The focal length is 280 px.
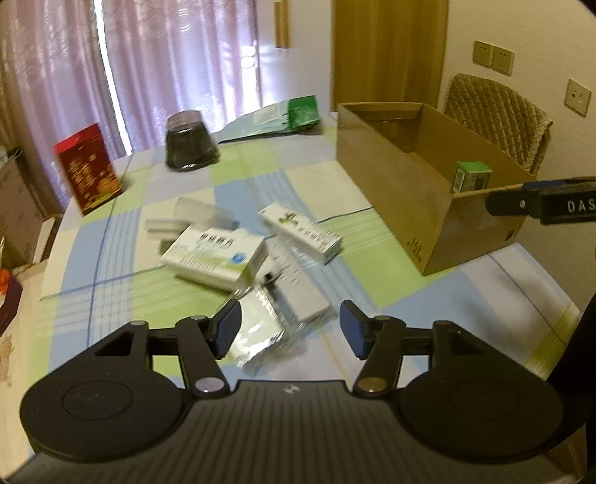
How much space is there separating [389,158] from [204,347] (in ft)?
1.163

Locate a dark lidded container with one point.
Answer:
(190,143)

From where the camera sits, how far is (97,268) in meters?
0.362

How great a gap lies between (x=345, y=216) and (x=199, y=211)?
22.4cm

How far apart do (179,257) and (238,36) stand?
54.47 inches

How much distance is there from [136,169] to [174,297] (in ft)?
1.371

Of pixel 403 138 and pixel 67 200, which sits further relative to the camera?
pixel 67 200

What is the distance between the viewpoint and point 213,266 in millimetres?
304

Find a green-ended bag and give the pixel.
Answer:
(276,117)

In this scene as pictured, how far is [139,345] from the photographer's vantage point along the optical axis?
0.242ft

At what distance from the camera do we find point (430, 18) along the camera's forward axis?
66.1cm

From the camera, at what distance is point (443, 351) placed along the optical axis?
0.230 ft

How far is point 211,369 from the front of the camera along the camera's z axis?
6.7 cm

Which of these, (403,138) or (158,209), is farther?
(403,138)

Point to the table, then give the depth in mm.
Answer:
[123,253], 386 mm

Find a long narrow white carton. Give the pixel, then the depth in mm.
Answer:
[300, 231], 376 mm

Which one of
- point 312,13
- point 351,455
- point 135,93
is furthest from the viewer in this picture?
point 135,93

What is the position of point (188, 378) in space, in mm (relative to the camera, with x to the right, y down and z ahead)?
(-27, 37, 62)

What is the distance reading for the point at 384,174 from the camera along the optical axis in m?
0.385

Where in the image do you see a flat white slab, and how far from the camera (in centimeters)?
(302,294), 31.2 centimeters

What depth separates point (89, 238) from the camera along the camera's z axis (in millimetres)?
414

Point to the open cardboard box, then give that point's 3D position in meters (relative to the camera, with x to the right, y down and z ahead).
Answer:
(391, 179), at (0.140, -0.083, 0.368)

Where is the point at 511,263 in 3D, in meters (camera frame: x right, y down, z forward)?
(0.352, 0.041, 0.343)
